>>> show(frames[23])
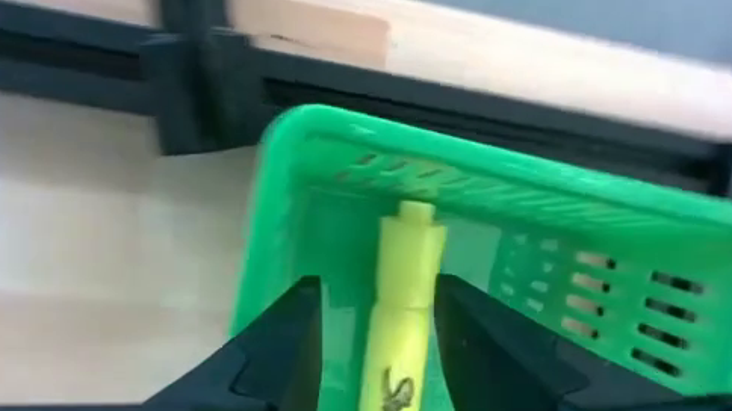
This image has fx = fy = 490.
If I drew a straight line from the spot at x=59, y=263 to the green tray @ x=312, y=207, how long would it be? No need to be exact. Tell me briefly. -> Close to 3 inches.
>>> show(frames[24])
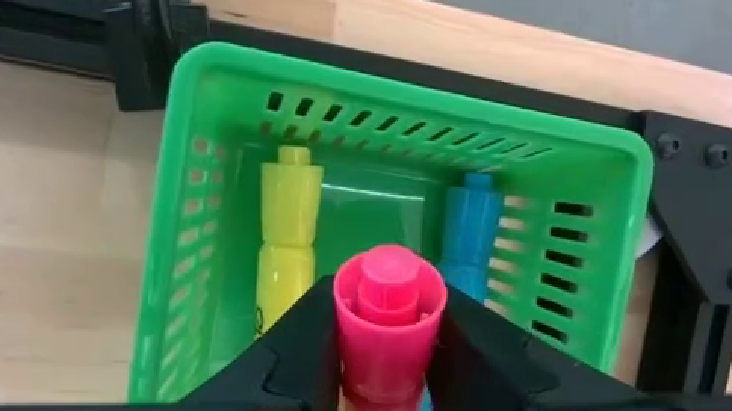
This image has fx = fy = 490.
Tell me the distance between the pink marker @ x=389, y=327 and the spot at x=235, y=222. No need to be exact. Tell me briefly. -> Approximately 3 inches.
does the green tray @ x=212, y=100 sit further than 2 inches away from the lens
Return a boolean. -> True
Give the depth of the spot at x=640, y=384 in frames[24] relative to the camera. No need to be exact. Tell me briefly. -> Depth: 8 inches.
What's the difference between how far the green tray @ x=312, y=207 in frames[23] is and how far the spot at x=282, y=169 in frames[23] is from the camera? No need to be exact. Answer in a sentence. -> The green tray @ x=312, y=207 in frames[23] sits 2 inches further back.
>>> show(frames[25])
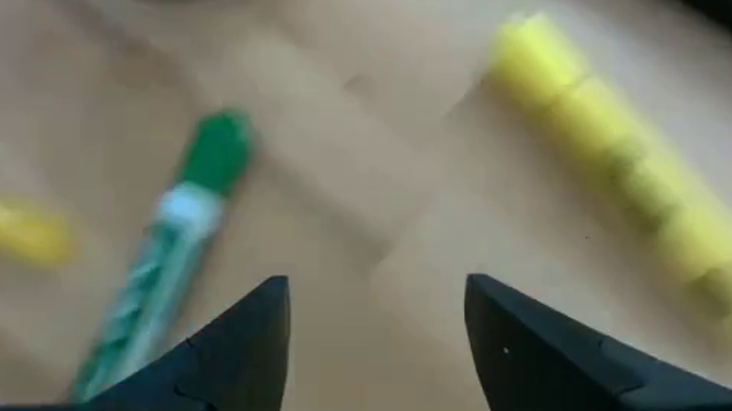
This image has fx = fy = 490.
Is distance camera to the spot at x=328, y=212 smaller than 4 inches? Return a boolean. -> False
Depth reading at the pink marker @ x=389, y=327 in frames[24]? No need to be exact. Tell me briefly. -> About 3 inches from the camera.
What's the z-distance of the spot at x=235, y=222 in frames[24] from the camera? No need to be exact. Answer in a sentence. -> The depth is 6 inches.
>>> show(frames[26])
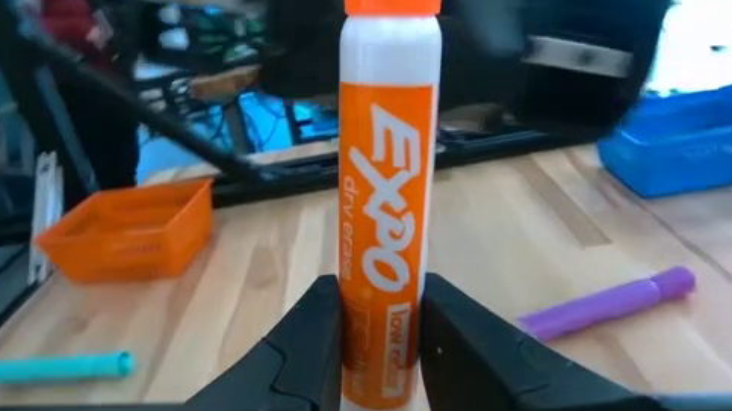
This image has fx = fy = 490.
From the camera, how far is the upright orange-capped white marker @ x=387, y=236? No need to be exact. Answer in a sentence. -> The upright orange-capped white marker @ x=387, y=236 sits about 3 inches away.
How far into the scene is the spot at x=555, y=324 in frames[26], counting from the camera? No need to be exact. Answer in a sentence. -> The camera is 12 inches from the spot at x=555, y=324 in frames[26].
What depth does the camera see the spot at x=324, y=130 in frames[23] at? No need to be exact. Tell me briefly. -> 4 inches, roughly.
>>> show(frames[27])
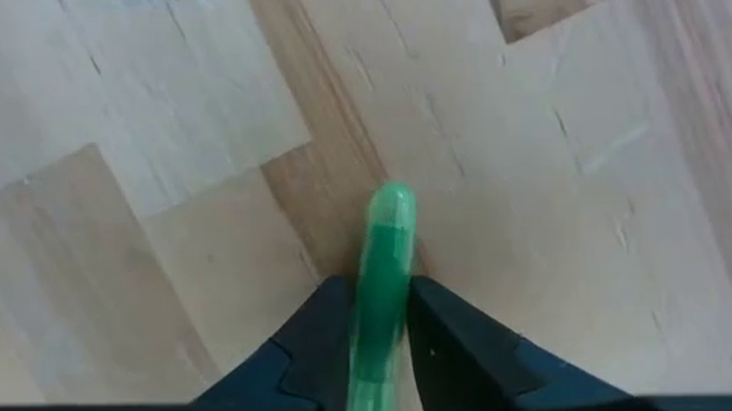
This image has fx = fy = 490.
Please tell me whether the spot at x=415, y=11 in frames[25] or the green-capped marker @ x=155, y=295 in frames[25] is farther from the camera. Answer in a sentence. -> The farther one is the spot at x=415, y=11 in frames[25].
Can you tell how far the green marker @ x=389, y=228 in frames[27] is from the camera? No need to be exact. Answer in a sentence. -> The green marker @ x=389, y=228 in frames[27] sits about 4 inches away.
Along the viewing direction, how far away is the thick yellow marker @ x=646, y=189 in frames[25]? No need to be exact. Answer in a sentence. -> I'd estimate 6 inches.
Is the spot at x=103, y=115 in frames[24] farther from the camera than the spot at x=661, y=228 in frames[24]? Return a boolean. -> False
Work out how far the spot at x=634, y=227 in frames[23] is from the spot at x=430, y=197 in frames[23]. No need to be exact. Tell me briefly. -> approx 2 inches
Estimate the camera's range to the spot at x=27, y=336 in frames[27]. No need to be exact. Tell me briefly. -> 5 inches from the camera.
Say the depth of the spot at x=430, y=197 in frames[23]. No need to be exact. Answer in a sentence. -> The camera is 5 inches from the spot at x=430, y=197 in frames[23].
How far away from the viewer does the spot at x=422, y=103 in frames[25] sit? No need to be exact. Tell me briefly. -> Approximately 7 inches.
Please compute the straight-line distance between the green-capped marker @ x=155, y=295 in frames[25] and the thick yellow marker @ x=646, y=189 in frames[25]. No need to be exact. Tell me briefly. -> approx 6 inches
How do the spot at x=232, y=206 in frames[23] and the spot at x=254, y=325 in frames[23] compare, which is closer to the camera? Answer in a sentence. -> That's the spot at x=254, y=325 in frames[23].
